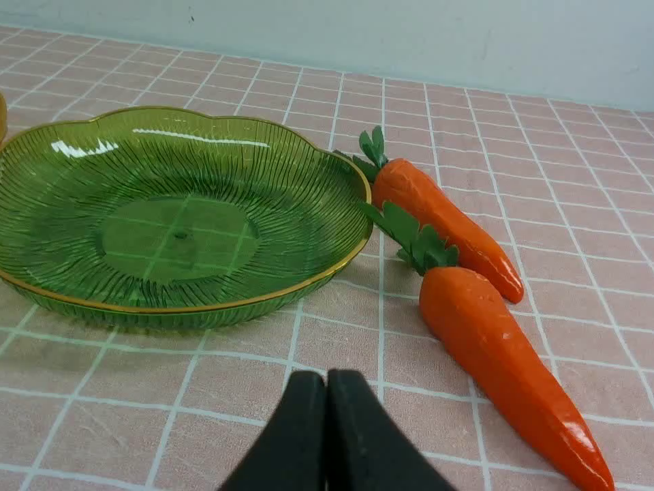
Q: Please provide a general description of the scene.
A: A translucent green dish with a gold-coloured rim rests on a pinkish surface with a pale grid pattern. Two orange carrots with green tops, which appear to be artificial, lie to its right. The dark tips of a gripper are visible at the bottom of the picture, and a plain pale area lies behind the surface.
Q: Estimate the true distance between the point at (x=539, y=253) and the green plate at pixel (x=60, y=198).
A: Approx. 332 mm.
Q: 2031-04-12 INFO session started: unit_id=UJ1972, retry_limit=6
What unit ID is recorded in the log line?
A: UJ1972
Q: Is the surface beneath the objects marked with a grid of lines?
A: Yes, it is.
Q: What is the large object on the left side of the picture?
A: It is a translucent green dish with a gold-coloured rim.
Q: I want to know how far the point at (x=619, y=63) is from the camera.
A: Approx. 704 mm.
